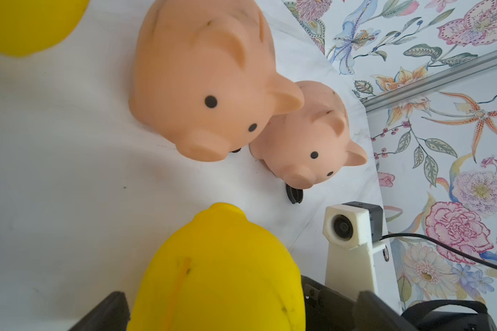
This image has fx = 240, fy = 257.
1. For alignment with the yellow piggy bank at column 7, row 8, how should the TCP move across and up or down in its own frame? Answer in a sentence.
In gripper coordinates, pointing the fingers straight at the yellow piggy bank at column 7, row 8 calls for a shift of 9.1 centimeters left and 9.9 centimeters up.
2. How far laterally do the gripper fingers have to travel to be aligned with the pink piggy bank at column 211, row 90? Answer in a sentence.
With respect to the gripper tips, the lateral displacement of the pink piggy bank at column 211, row 90 is 1.8 centimeters left.
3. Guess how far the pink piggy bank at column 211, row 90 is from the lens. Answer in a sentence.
The pink piggy bank at column 211, row 90 appears at a camera distance of 13.4 centimeters.
